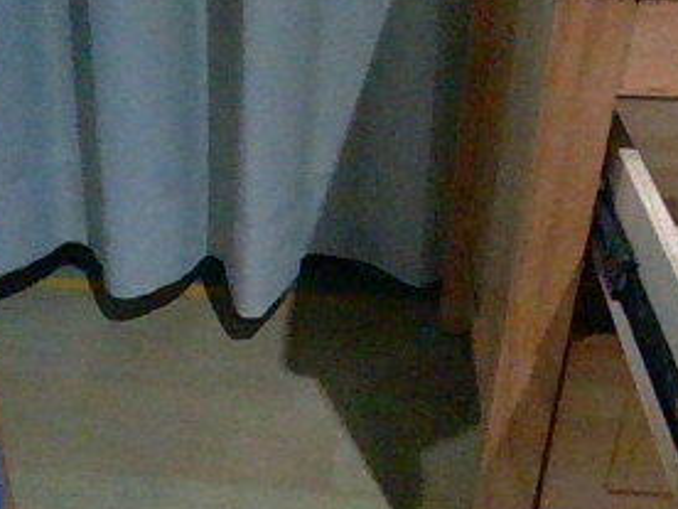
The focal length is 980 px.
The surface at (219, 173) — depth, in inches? 36.0 in
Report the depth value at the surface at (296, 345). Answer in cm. 96.0 cm
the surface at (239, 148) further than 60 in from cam no
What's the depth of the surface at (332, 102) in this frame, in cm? 89.7 cm
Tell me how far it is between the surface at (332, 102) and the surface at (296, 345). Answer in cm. 23.9 cm
